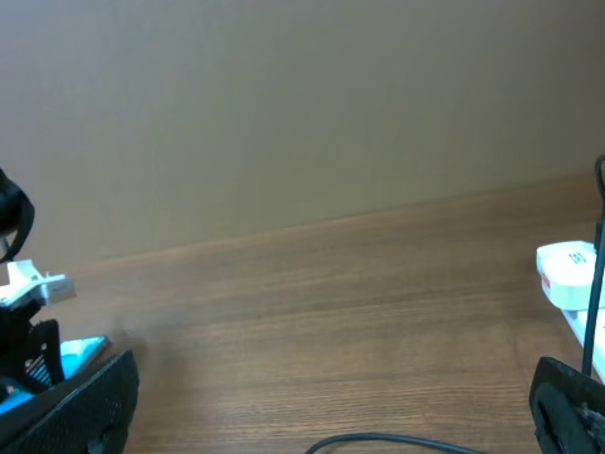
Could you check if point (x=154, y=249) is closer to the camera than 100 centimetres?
Yes
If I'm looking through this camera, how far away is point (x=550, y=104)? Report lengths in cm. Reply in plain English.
From the viewpoint of this photo, point (x=550, y=104) is 51.7 centimetres away.
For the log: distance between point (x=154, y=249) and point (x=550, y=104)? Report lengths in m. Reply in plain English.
From point (x=154, y=249) to point (x=550, y=104) it is 0.647 metres.
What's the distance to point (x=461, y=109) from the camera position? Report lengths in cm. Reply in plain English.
Point (x=461, y=109) has a depth from the camera of 53.8 centimetres.
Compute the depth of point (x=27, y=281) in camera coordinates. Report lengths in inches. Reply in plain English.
Looking through the camera, point (x=27, y=281) is about 16.7 inches away.
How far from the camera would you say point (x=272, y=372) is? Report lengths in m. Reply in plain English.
Along the camera's viewing axis, point (x=272, y=372) is 0.373 metres out.
